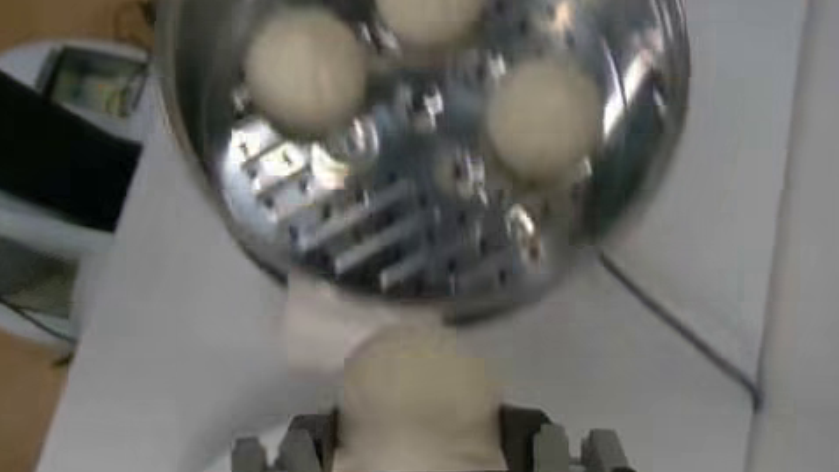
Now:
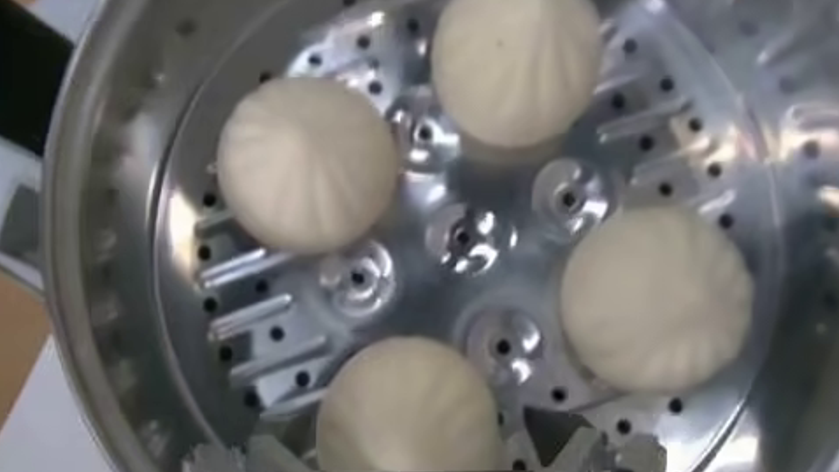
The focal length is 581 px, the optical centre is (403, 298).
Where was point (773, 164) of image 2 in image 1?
[599, 28]
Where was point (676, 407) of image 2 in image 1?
[576, 187]
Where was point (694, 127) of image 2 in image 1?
[549, 12]
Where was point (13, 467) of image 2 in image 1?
[83, 390]
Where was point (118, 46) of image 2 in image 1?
out of view
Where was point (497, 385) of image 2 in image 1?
[457, 196]
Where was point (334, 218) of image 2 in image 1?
[334, 94]
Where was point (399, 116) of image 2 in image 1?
[360, 39]
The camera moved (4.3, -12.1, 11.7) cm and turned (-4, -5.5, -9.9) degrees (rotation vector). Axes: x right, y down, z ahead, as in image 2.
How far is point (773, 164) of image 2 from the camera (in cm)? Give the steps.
In image 1: (599, 28)
Lens distortion: small
Corrected for the turn = (599, 28) rotated by (4, 5.5, 9.9) degrees = (723, 10)
Parallax in y = 10 - 164 = -154 px
Pixels from centre = 10 - 298 = -288 px
Depth = (focal length * move down - pixels from centre * move ahead) / parallax = (581 * (-12.1) - (-288) * 11.7) / (-154) = (-7030.1 - (-3369.6)) / (-154) = -3660.5 / (-154) = 23.8 cm
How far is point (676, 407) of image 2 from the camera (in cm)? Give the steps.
In image 1: (576, 187)
Lens distortion: small
Corrected for the turn = (576, 187) rotated by (4, 5.5, 9.9) degrees = (663, 178)
Parallax in y = 178 - 407 = -229 px
Pixels from centre = 178 - 298 = -120 px
Depth = (focal length * move down - pixels from centre * move ahead) / parallax = (581 * (-12.1) - (-120) * 11.7) / (-229) = (-7030.1 - (-1404)) / (-229) = -5626.1 / (-229) = 24.6 cm
